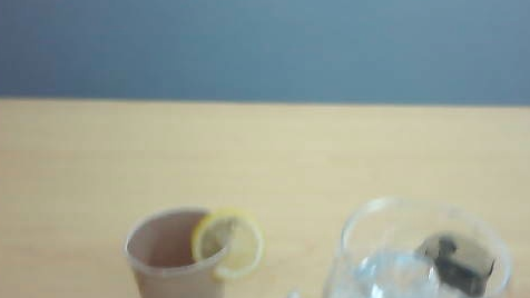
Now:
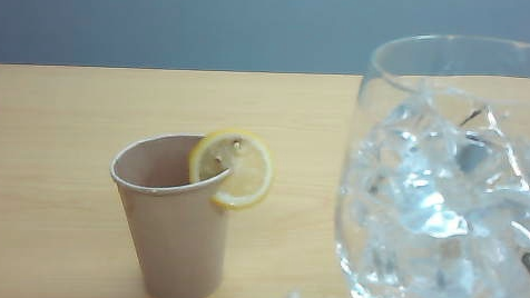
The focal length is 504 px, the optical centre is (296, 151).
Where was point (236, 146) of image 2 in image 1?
[232, 227]
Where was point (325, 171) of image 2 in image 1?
[309, 214]
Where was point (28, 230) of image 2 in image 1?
[43, 285]
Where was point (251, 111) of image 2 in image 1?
[239, 148]
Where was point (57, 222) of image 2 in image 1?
[68, 276]
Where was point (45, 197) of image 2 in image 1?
[54, 249]
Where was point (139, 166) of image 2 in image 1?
[146, 238]
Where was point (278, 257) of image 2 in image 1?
out of view
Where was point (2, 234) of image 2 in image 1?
[20, 289]
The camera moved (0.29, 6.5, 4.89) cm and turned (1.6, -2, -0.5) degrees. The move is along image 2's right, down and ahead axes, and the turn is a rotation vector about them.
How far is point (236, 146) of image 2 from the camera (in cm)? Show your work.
Match in image 1: (232, 227)
Lens distortion: small
Corrected for the turn = (232, 227) rotated by (-1.6, 2, 0.5) degrees = (249, 241)
Shift in y = 241 − 146 = 95 px
Pixels from centre = 241 − 151 = 90 px
Depth = (focal length × move down − pixels from centre × move ahead) / shift = (504 × 6.5 − 90 × 4.89) / 95 = (3276 − 440.1) / 95 = 2835.9 / 95 = 29.9 cm
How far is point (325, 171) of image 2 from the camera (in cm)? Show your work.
Match in image 1: (309, 214)
Lens distortion: small
Corrected for the turn = (309, 214) rotated by (-1.6, 2, 0.5) degrees = (326, 229)
Shift in y = 229 − 171 = 58 px
Pixels from centre = 229 − 151 = 78 px
Depth = (focal length × move down − pixels from centre × move ahead) / shift = (504 × 6.5 − 78 × 4.89) / 58 = (3276 − 381.42) / 58 = 2894.58 / 58 = 49.9 cm
